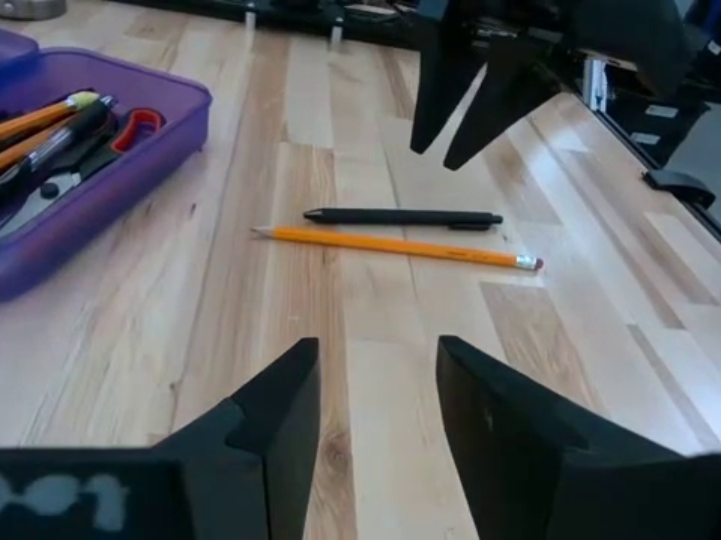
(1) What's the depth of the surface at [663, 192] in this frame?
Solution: 18.1 in
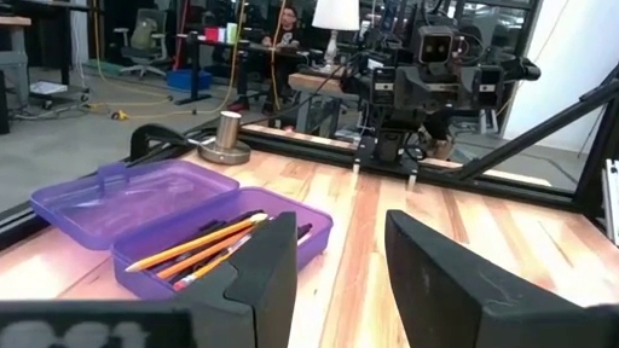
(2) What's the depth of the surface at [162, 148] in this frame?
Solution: 27.0 in
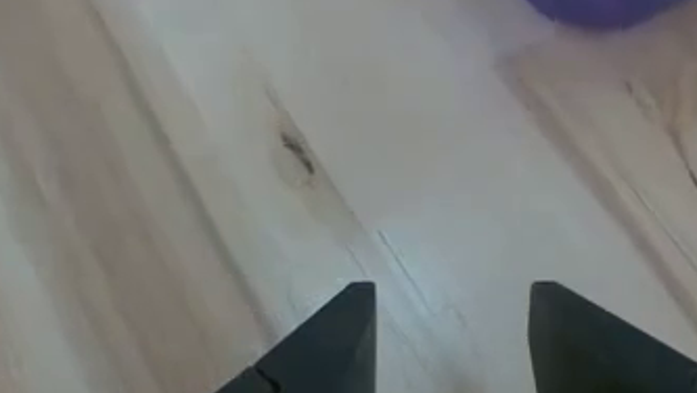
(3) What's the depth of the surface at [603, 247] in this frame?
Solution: 5.8 in
